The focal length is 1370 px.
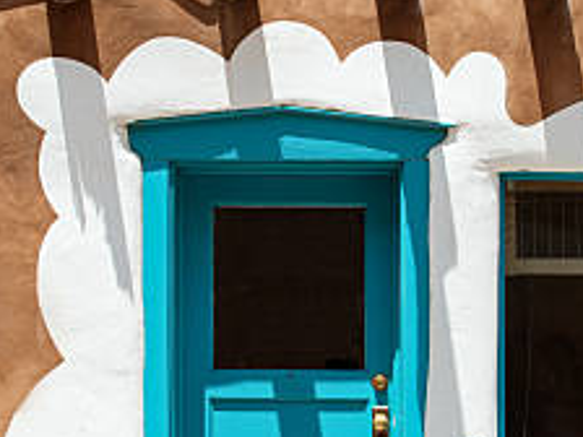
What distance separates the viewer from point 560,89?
5072 mm

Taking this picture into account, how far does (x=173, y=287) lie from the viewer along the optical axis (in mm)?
5168

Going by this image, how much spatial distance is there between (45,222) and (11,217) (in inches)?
4.8

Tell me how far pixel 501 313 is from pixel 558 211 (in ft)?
1.49

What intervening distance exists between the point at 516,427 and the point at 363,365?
637 millimetres

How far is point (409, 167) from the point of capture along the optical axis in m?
5.09

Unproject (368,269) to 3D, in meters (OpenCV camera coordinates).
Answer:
(0.30, 0.20, 5.27)

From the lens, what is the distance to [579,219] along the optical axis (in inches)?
204

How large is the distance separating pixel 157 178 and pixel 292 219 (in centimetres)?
56

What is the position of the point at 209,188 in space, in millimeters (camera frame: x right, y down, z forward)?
(-311, -112, 5317)

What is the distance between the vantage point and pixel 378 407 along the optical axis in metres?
5.14

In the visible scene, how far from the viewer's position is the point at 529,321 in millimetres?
5171

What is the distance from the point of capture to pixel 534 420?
5.16 meters

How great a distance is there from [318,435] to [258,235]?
807 millimetres

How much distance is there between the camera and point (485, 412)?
16.5ft

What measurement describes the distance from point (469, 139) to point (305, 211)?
711 millimetres

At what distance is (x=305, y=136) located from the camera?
5105 millimetres

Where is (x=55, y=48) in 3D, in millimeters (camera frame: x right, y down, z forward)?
(-854, -618, 5159)
